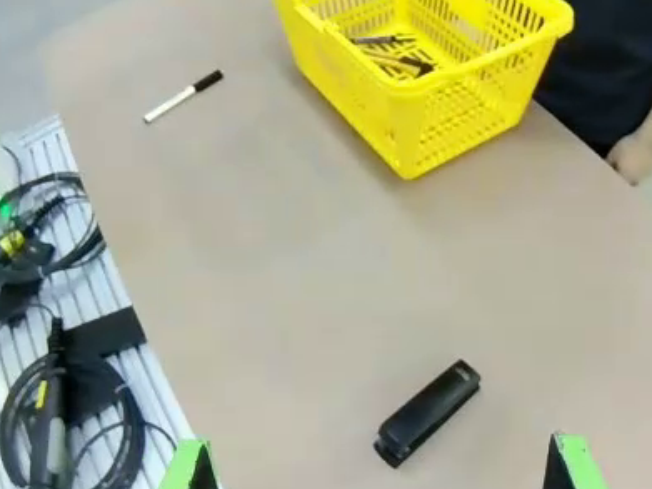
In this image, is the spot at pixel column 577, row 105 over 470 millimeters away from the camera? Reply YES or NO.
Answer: YES
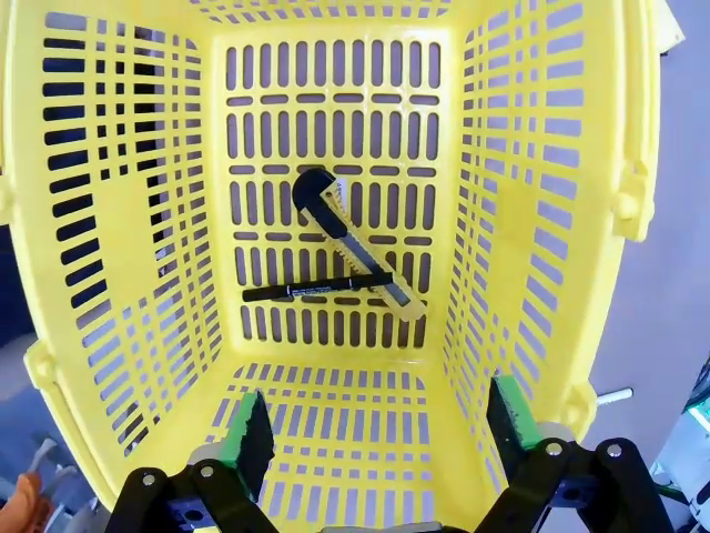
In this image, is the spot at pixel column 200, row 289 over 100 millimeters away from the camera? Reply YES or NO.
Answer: YES
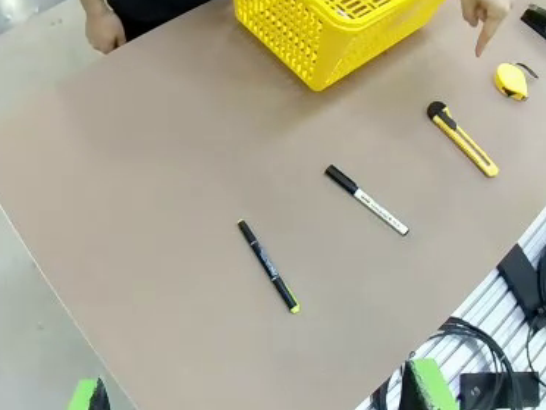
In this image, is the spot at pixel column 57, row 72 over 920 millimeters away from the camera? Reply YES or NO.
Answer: YES
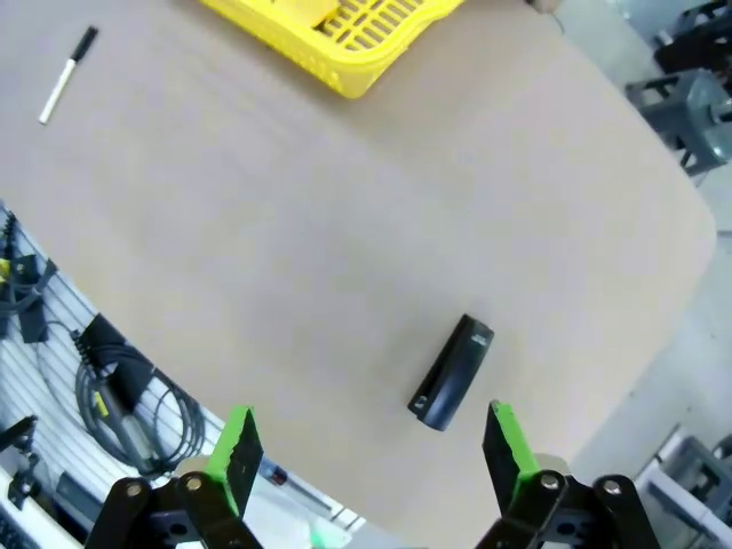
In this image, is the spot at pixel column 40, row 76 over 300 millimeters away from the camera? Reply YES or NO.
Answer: YES
